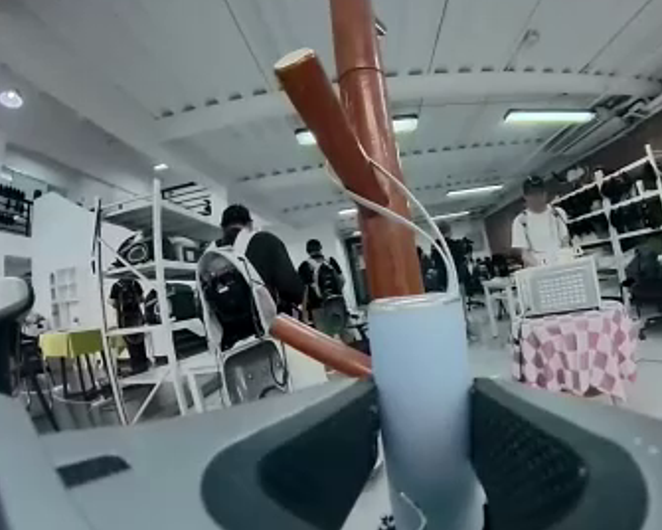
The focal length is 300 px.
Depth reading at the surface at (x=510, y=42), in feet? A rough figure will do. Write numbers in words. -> six feet
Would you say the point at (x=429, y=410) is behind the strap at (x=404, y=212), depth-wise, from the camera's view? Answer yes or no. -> no
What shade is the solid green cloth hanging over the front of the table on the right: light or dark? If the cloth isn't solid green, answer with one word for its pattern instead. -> Checkered
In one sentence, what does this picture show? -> It shows a gripper's view of a pale cylinder with a brown branching rod above it, held in a busy indoor room with shelves, tables and several people.
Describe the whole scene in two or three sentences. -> Two dark gripper fingers hold a pale blue-grey cylinder with a reddish-brown, branching rod structure rising above it and a thin pale loop attached. Behind it is a bright indoor workspace with white shelving, tables and long ceiling lights. Several people are in the background, some wearing backpacks.
